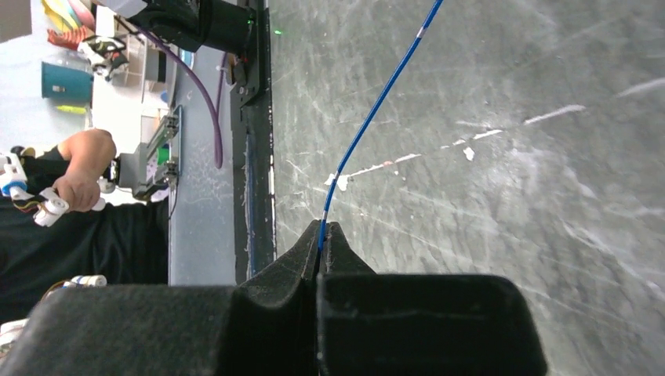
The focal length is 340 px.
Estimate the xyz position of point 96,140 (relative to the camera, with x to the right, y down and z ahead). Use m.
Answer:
(-0.676, -0.128, 0.942)

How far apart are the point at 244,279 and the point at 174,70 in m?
0.611

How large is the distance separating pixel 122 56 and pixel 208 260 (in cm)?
237.8

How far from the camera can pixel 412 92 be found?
0.249 m

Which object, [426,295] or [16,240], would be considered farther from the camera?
[16,240]

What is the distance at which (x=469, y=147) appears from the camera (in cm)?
21.0

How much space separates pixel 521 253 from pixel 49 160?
1.198 metres

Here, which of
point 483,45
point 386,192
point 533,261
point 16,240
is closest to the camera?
point 533,261

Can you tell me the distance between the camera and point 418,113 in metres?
0.243

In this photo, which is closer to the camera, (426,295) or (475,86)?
(426,295)

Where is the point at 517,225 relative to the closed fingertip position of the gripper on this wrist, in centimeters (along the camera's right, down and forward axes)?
(10.4, 0.3, 3.6)

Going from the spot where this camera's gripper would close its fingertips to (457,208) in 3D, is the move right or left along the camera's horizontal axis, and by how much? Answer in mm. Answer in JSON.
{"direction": "right", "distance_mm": 81}

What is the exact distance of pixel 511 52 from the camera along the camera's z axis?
19.3cm

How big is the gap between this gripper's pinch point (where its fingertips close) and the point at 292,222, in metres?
0.232

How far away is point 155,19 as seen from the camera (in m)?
0.386

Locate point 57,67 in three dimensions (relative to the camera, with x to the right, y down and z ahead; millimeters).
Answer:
(-1935, -818, 2316)

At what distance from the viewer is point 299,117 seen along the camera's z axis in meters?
0.372

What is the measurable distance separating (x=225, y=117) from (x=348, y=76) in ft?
1.014

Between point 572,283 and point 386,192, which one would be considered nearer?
point 572,283

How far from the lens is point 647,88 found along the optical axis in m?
0.145

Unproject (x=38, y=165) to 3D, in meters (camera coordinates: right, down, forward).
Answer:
(-0.834, -0.058, 0.933)

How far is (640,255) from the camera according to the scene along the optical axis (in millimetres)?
145

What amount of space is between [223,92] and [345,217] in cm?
37.7

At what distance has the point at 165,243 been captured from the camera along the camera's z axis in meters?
1.042

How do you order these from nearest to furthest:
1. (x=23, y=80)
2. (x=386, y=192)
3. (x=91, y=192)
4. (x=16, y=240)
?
(x=386, y=192) → (x=91, y=192) → (x=16, y=240) → (x=23, y=80)

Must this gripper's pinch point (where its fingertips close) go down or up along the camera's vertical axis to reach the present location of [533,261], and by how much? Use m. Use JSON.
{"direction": "down", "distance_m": 0.021}

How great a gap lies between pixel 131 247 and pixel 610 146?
1.126m
